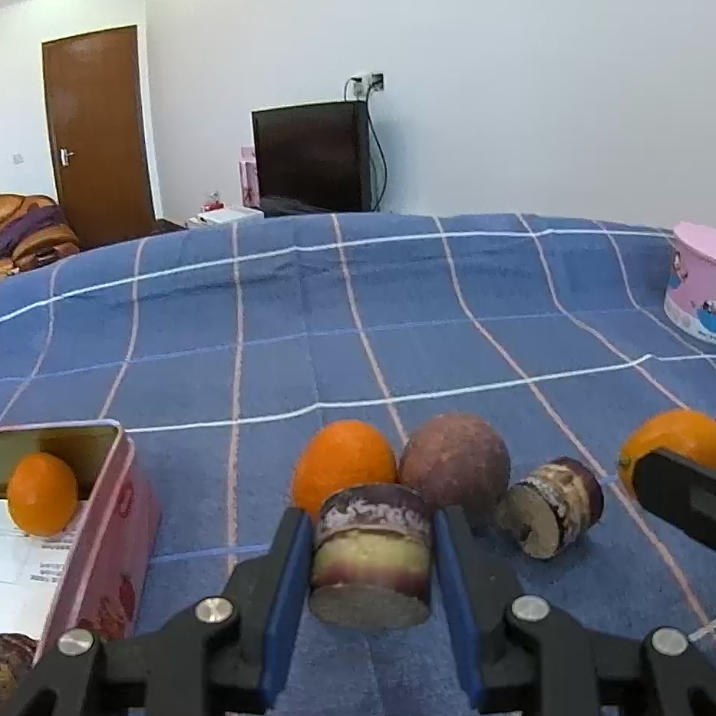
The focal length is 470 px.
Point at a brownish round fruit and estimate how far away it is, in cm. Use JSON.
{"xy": [456, 460], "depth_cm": 16.2}
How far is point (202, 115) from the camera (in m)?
2.507
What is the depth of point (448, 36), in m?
1.098
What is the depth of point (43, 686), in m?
0.050
